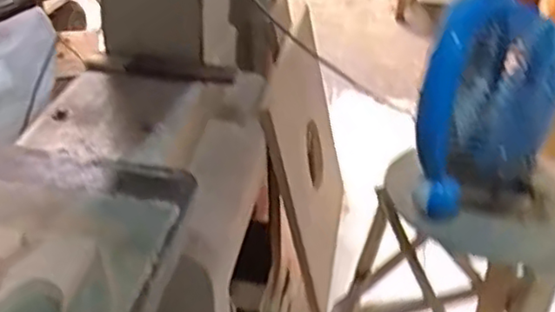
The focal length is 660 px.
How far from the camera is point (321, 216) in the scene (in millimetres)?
1583

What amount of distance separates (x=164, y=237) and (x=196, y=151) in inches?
13.71

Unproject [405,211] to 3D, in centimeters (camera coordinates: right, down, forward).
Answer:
(16.8, 7.3, 87.0)

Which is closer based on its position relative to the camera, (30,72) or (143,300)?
(143,300)

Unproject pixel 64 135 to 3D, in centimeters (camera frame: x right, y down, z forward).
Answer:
(-29.7, -2.9, 90.1)

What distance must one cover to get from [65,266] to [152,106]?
410 mm

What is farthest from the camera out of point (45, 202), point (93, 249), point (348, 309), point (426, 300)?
point (348, 309)

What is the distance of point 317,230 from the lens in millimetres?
1547

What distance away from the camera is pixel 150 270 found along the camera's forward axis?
61.9 centimetres

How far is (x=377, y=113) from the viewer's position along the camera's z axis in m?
2.586

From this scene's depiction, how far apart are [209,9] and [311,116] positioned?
1.466 ft

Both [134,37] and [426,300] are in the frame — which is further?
[134,37]

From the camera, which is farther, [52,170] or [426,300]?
[426,300]

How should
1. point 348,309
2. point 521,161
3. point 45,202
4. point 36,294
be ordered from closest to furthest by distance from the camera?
point 36,294, point 45,202, point 521,161, point 348,309

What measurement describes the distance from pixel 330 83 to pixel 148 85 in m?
1.555

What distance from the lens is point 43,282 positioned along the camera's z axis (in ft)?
1.855

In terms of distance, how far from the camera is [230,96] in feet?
3.863

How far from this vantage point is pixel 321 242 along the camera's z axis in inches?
60.85

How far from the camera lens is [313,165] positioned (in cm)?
151.9

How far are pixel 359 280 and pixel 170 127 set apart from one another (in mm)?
355

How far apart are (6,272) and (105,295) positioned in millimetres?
93

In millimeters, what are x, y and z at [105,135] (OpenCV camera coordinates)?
(-243, -29, 916)

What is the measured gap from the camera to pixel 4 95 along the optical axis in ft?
3.491
